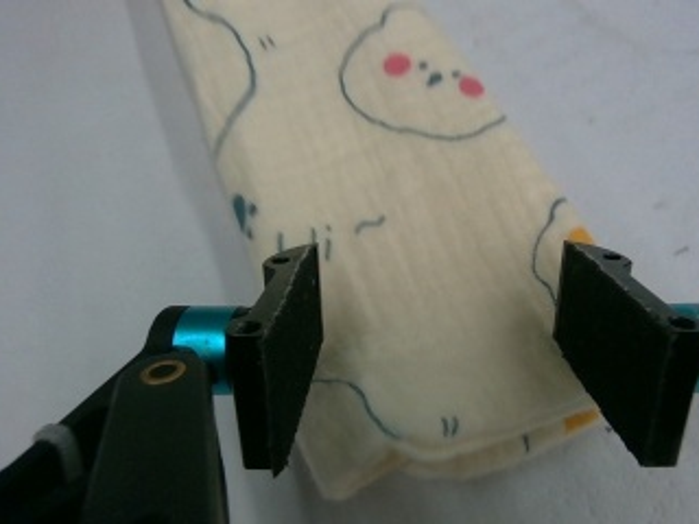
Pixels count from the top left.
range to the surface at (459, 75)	13.6 centimeters
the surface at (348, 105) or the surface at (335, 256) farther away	the surface at (348, 105)
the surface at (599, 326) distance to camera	7.6 centimeters
